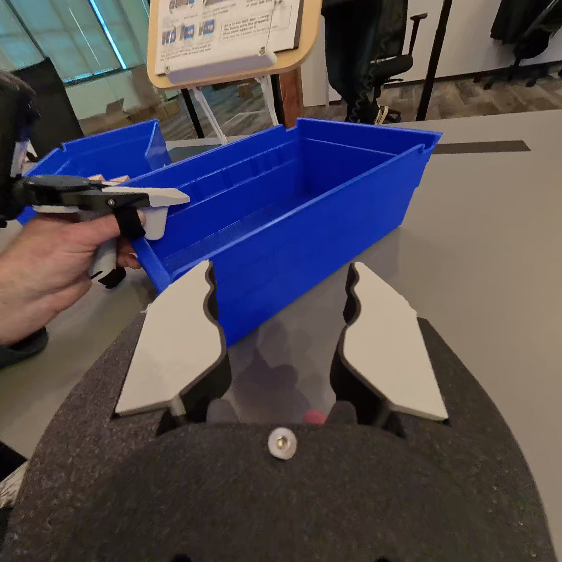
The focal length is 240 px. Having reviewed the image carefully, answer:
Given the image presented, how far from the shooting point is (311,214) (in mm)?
181

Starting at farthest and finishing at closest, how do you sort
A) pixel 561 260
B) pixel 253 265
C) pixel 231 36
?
pixel 231 36 > pixel 561 260 > pixel 253 265

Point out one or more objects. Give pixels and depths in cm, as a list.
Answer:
- grey table (486, 258): 24.7 cm
- sheet (231, 36): 40.0 cm
- dark strip (480, 146): 41.2 cm

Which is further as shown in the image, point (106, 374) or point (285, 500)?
point (106, 374)

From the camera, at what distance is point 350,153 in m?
0.308

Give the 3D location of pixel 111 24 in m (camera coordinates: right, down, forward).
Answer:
(-3.133, -4.742, 4.363)

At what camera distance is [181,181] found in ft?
0.970

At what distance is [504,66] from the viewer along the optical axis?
9.995 ft

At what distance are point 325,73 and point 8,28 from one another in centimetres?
463.5

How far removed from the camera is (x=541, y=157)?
1.172 ft

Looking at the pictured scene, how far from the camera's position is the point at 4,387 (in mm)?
238

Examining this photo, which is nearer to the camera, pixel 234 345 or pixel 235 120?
pixel 234 345

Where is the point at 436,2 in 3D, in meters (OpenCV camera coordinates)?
(1.844, -3.296, 2.790)

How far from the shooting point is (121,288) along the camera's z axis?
31.4 centimetres

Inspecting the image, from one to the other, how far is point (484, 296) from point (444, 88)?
4.418 metres

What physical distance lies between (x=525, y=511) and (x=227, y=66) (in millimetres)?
551

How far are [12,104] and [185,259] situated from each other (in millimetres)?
194

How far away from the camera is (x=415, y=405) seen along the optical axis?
0.060 meters
